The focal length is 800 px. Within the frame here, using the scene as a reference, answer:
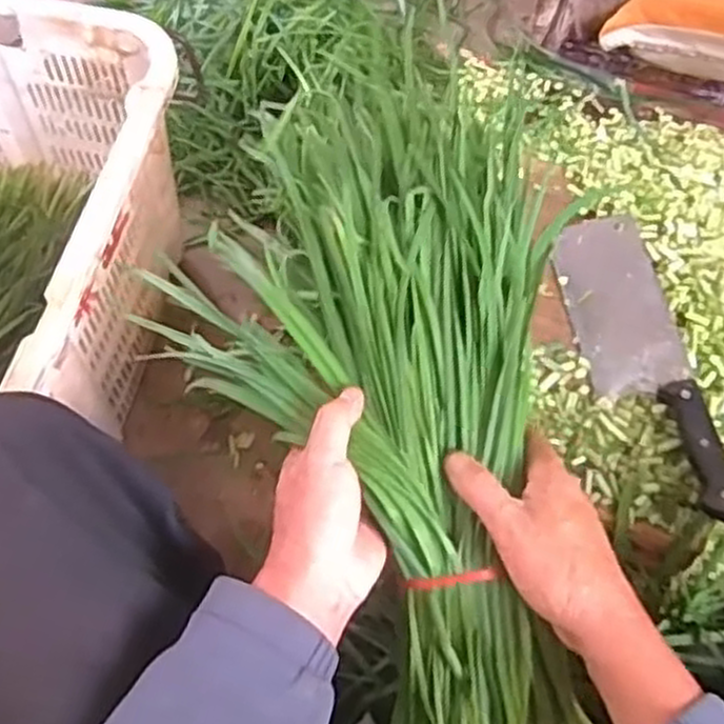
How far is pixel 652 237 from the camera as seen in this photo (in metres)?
0.75

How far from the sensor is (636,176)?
792mm

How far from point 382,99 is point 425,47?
0.77 metres

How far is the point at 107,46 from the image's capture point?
0.78 metres

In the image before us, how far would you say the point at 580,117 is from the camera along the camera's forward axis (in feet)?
2.81

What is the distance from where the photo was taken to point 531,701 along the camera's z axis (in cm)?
51.4

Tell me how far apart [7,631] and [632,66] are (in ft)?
3.81

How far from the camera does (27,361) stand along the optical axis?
24.21 inches

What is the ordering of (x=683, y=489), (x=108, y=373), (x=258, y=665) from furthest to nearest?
(x=108, y=373) → (x=683, y=489) → (x=258, y=665)

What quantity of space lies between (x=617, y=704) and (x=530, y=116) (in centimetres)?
59.8

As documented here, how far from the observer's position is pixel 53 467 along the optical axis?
1.587 ft

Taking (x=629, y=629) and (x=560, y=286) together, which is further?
(x=560, y=286)

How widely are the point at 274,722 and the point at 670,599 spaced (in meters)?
0.56

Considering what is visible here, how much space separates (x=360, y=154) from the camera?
56.1 centimetres

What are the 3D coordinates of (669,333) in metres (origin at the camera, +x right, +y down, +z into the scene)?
(0.268, -0.028, 0.705)

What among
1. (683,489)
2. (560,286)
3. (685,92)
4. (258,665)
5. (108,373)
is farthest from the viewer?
(685,92)

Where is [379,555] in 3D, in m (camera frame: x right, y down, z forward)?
(0.011, 0.118, 0.523)

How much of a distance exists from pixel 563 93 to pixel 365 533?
589 mm

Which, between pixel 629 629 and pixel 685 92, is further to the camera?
pixel 685 92

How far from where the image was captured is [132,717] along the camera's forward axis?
0.45m

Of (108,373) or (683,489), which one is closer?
(683,489)

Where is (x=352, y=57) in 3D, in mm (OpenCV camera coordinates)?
(-13, -417, 1048)

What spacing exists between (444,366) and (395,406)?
0.04 m
